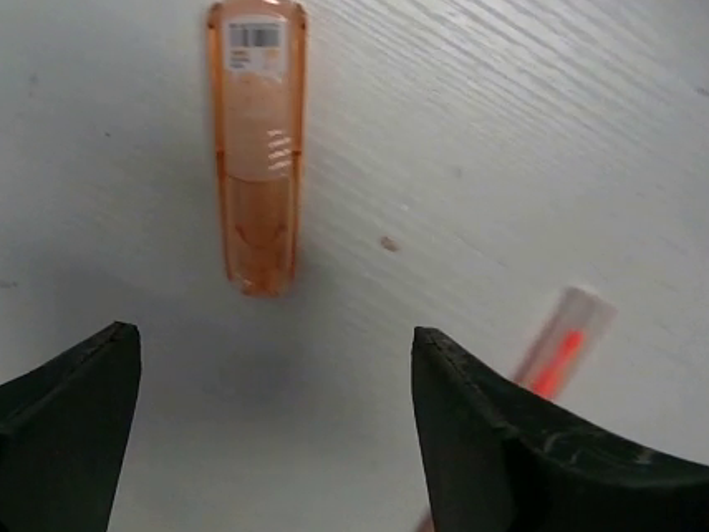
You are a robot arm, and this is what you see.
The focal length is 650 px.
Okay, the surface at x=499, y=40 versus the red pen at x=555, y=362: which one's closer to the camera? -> The surface at x=499, y=40
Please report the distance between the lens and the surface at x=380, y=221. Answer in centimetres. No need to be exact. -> Roughly 20 centimetres
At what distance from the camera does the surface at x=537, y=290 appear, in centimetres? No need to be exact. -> Roughly 21 centimetres
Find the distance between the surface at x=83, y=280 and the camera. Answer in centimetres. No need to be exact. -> Roughly 20 centimetres
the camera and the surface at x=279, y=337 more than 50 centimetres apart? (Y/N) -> N
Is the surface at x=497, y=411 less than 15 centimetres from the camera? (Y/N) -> Y
